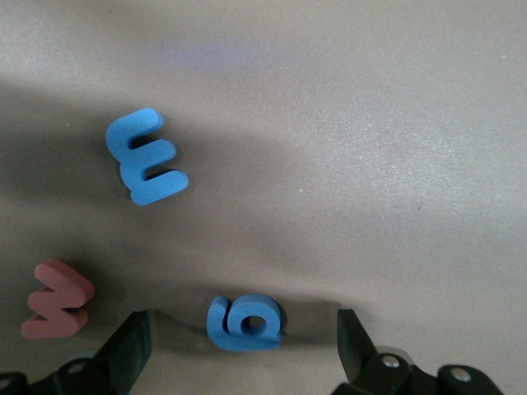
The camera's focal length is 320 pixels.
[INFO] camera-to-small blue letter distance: 15 centimeters.
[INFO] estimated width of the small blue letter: 3 centimeters.
